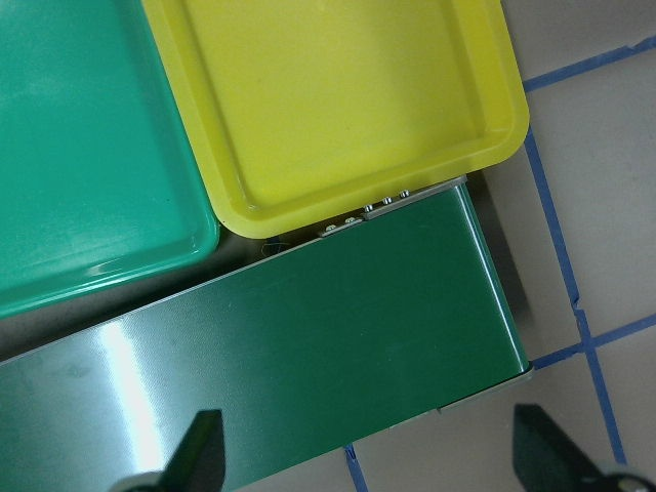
What's the camera's distance to the spot at pixel [617, 253]? -> 43.0 centimeters.
Please tell me the depth of the spot at pixel [18, 48] as seen from the camera. -> 37.7 centimeters.
Identify whichever of the spot at pixel [295, 171] and the spot at pixel [171, 335] lies farther from the camera. -> The spot at pixel [295, 171].
Need to know the nearer one: the spot at pixel [82, 268] or the spot at pixel [301, 261]. -> The spot at pixel [301, 261].
depth from camera for the spot at pixel [420, 180] -> 38.1 centimeters.
